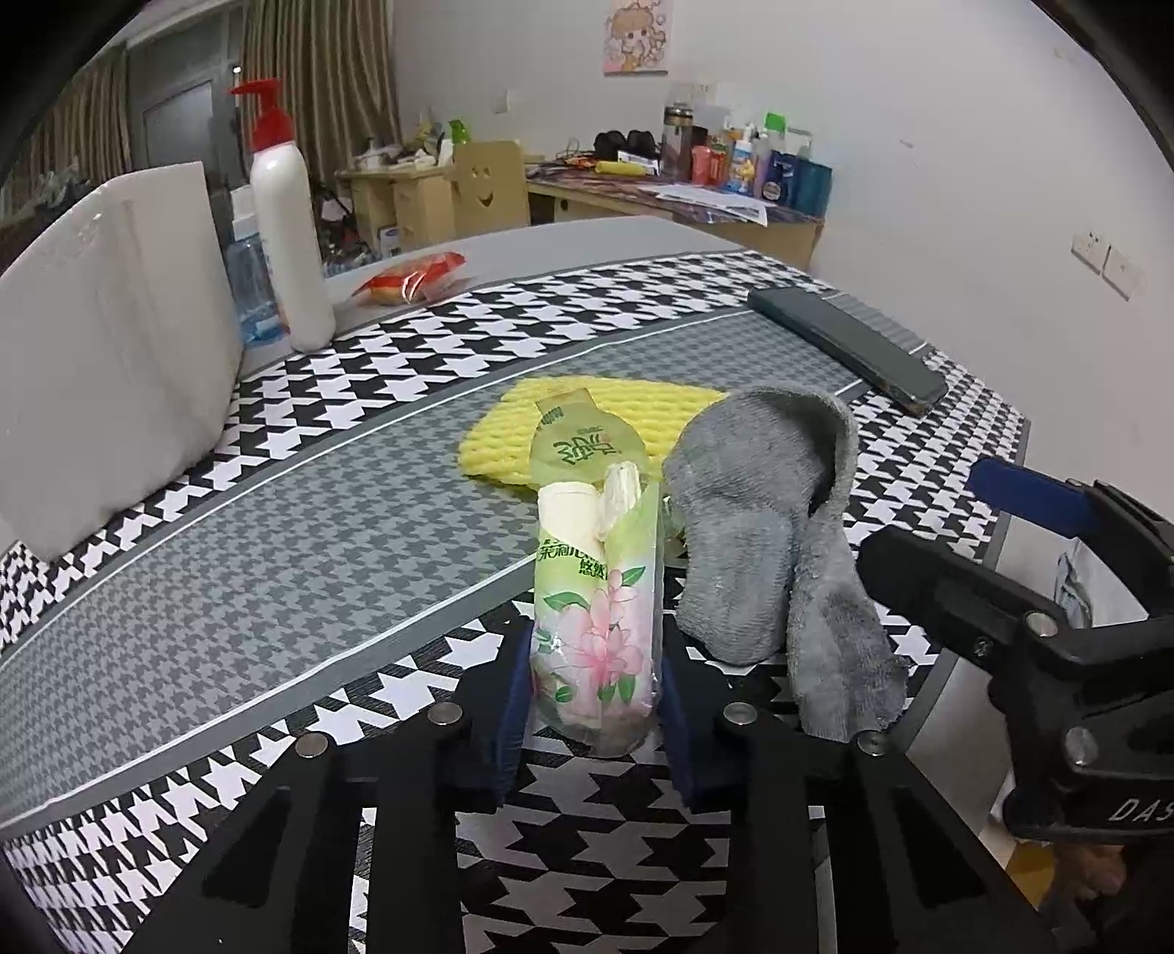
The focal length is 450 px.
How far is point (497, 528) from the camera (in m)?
0.156
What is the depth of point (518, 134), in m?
1.462
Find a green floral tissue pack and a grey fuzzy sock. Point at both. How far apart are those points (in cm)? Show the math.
Green floral tissue pack: at (601, 555), depth ≈ 11.4 cm
Grey fuzzy sock: at (760, 472), depth ≈ 12.4 cm
Gap across the image ≈ 5.2 cm
Depth gap = 12.4 - 11.4 = 1.0 cm
Straight-line distance = √(gap across the image² + depth gap²) = √(5.2² + 1.0²) = 5.3 cm
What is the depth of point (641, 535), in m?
0.113
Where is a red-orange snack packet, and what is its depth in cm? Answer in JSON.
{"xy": [417, 279], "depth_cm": 27.1}
